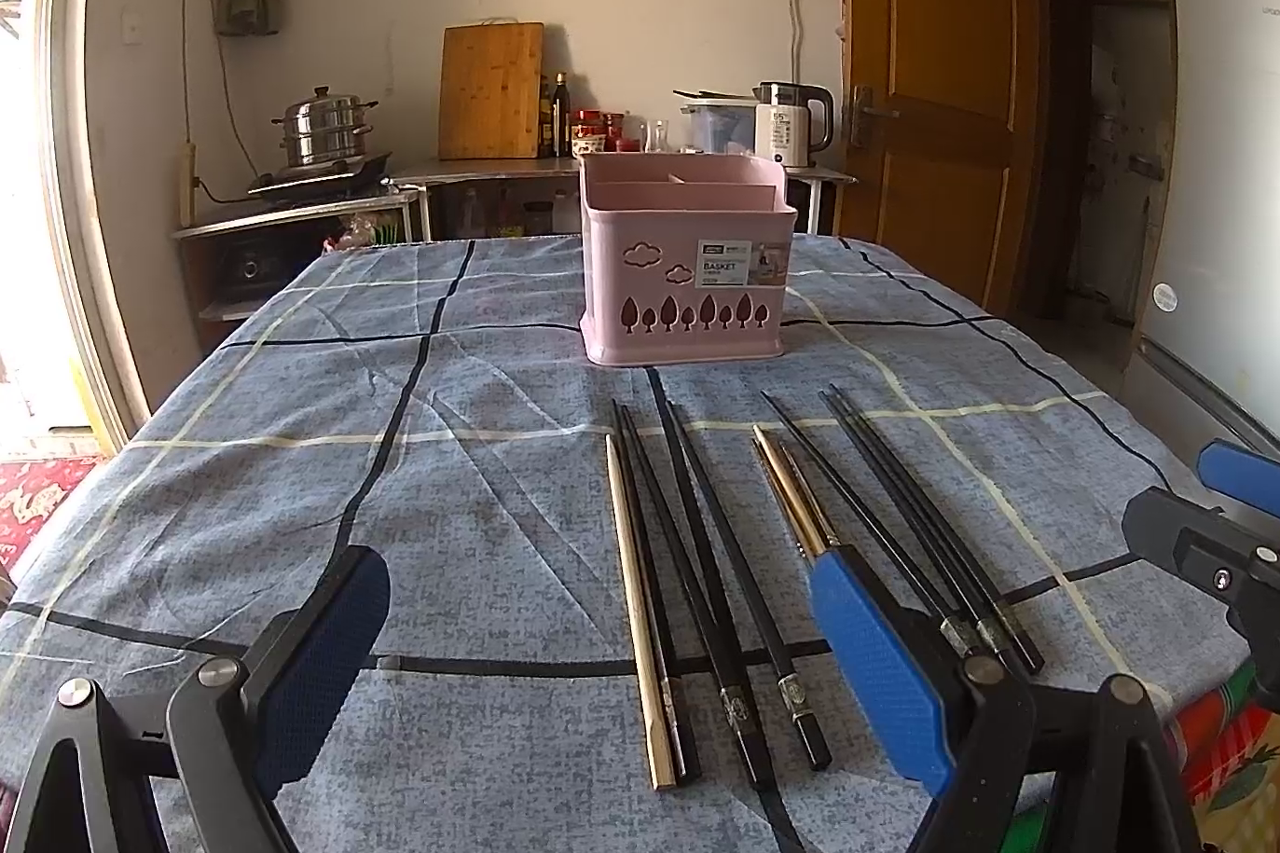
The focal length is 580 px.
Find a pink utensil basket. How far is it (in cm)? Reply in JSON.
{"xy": [684, 237], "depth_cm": 36.7}
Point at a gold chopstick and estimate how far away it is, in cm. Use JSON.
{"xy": [658, 747], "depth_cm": 15.5}
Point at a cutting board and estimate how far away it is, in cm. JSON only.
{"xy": [493, 64], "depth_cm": 150.2}
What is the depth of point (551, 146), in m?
1.630
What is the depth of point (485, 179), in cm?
128.8
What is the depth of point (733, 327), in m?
0.407
